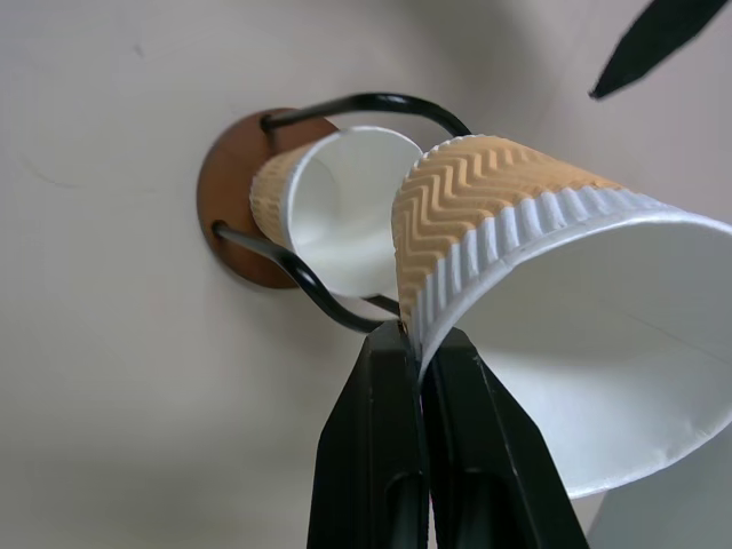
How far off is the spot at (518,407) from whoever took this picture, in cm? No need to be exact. 7 centimetres.
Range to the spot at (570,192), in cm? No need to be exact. 8 centimetres.
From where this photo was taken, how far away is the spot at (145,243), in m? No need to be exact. 0.25 metres.
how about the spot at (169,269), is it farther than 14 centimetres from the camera Yes.
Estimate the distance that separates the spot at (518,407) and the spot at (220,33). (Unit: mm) 250 millimetres.
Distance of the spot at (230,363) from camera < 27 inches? Yes.
